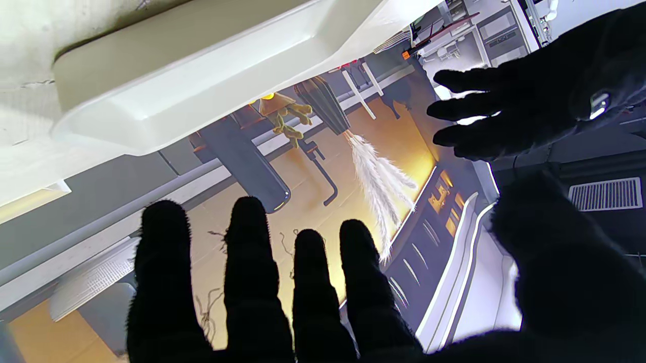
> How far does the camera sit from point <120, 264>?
396 mm
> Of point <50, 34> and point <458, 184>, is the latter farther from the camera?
yep
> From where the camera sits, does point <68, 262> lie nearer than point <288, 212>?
yep
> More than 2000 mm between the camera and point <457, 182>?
nope
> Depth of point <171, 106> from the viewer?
330 mm
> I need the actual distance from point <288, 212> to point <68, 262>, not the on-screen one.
352 mm
